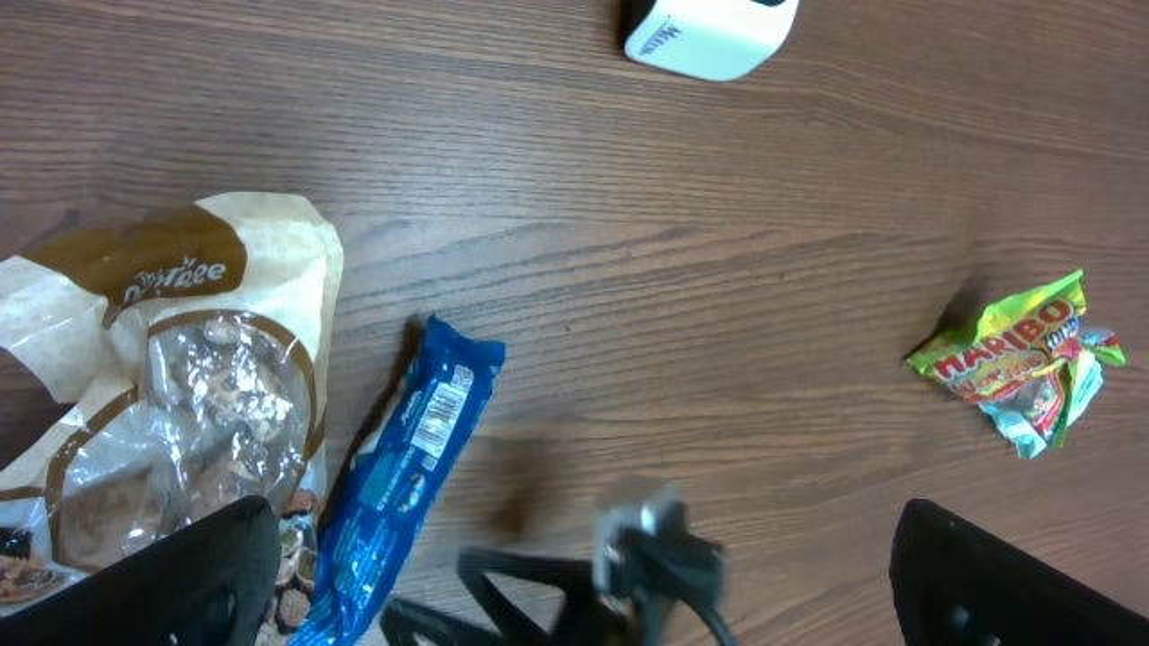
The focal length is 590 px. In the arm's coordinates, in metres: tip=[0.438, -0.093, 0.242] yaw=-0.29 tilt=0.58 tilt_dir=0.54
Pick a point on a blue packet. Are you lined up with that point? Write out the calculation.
Blue packet: pixel (404, 458)
Spot straight below the gripper: (392, 367)
Gap right in the image ≈ 0.002 m
Gap up in the image ≈ -0.042 m
Image right, in the arm's axes = (cos(yaw), sin(yaw)) = (cos(-0.29), sin(-0.29)) = (0.958, -0.286)
Image up, in the arm's axes = (-sin(yaw), cos(yaw)) = (0.286, 0.958)
Move = gap right · image right + gap up · image up = 0.002 · (0.958, -0.286) + (-0.042) · (0.286, 0.958) = (-0.010, -0.041) m
Target = tip + move = (0.438, -0.093) + (-0.010, -0.041) = (0.428, -0.134) m
Distance to move = √((-0.010)² + (-0.041)²) = 0.042 m
Lined up (within 0.02 m)? 0.042 ≥ 0.02, so no
